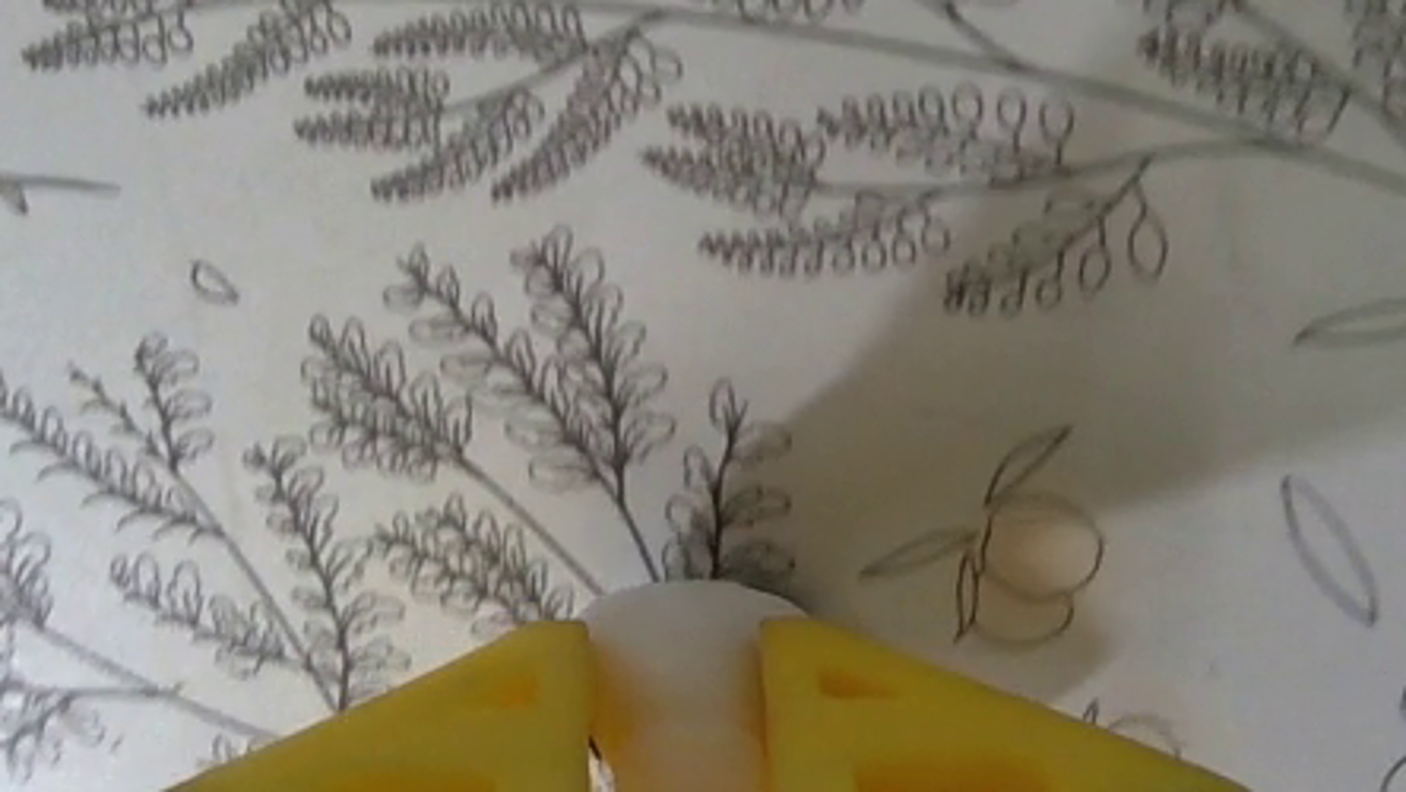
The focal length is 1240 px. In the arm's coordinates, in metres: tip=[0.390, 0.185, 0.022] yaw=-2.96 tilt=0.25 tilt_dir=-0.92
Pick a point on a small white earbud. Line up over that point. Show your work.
Small white earbud: pixel (682, 790)
Spot straight below the gripper: (677, 685)
Offset right in the image ~ 0.001 m
Offset up in the image ~ -0.004 m
Image right, in the arm's axes = (cos(yaw), sin(yaw)) = (cos(-2.96), sin(-2.96)) = (-0.984, -0.181)
Image up, in the arm's axes = (-sin(yaw), cos(yaw)) = (0.181, -0.984)
Move = offset right * image right + offset up * image up = 0.001 * (-0.984, -0.181) + (-0.004) * (0.181, -0.984) = (-0.002, 0.004) m
New position = tip + move = (0.390, 0.185) + (-0.002, 0.004) = (0.388, 0.189) m
Length of the move = sqrt((-0.002)**2 + 0.004**2) = 0.004 m
Lined up before moving (within 0.02 m)? 0.004 < 0.02, so yes
